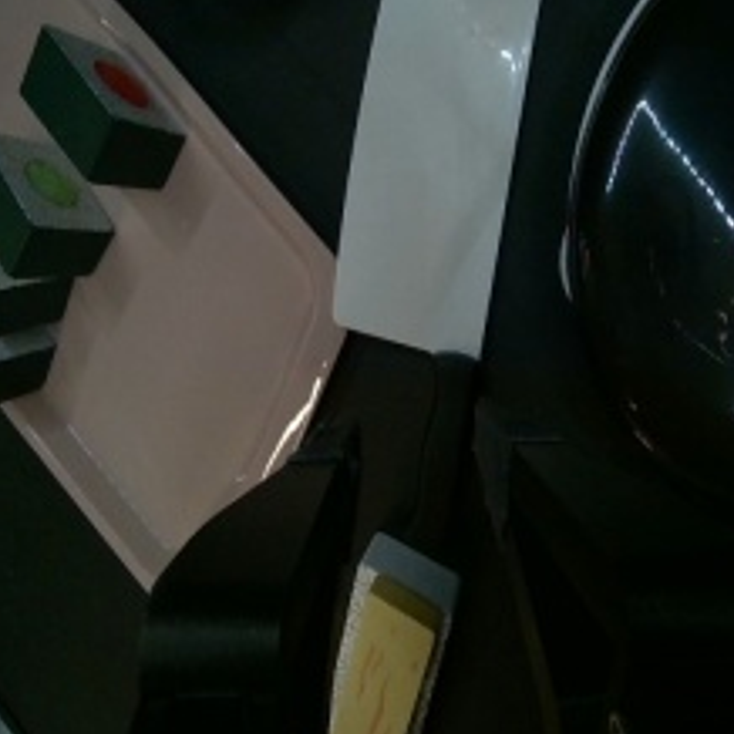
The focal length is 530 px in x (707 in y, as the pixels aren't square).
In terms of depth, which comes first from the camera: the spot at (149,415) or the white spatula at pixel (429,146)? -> white spatula at pixel (429,146)
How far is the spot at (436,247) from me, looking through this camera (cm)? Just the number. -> 18.2
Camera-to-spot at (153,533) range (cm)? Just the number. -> 24.9
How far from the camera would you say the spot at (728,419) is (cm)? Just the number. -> 15.3
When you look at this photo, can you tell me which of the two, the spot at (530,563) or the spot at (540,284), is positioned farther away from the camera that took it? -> spot at (540,284)
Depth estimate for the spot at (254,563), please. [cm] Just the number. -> 8.0
